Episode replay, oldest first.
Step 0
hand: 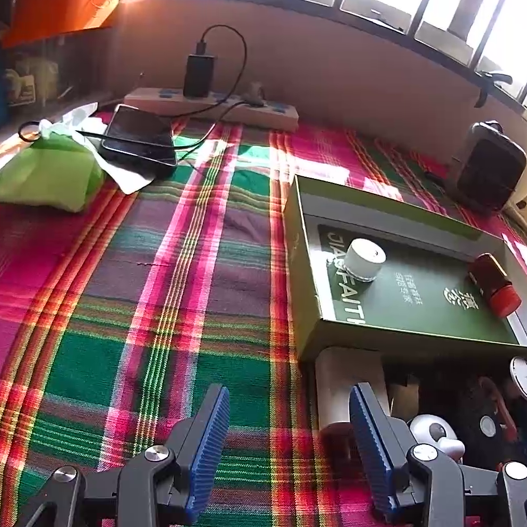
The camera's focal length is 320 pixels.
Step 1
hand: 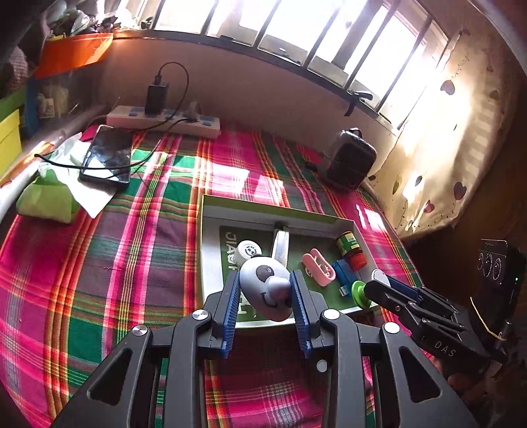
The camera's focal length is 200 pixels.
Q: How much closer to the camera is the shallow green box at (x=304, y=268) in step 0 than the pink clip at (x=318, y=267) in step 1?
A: 62 millimetres
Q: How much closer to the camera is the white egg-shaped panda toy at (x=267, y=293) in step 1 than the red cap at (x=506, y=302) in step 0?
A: 121 millimetres
